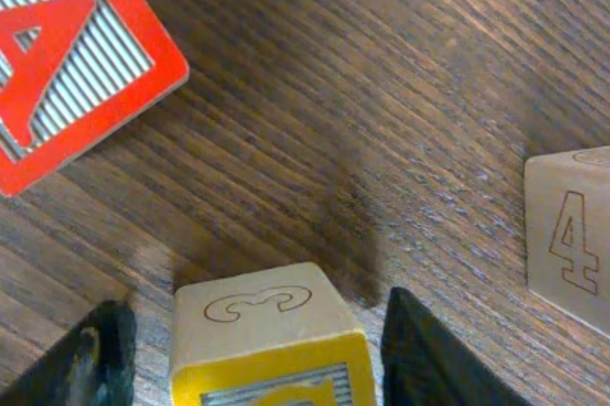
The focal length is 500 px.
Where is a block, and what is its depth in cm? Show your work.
Location: (268, 361)
Endpoints: (174, 343), (365, 343)
Size in the image = 365 - 174 = 191 px
Actual size: about 2.9 cm
Distance = focal length * actual size / size in the image = 500 * 2.9 / 191 = 7.6 cm
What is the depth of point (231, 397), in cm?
7.0
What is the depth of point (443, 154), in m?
0.102
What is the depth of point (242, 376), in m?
0.070
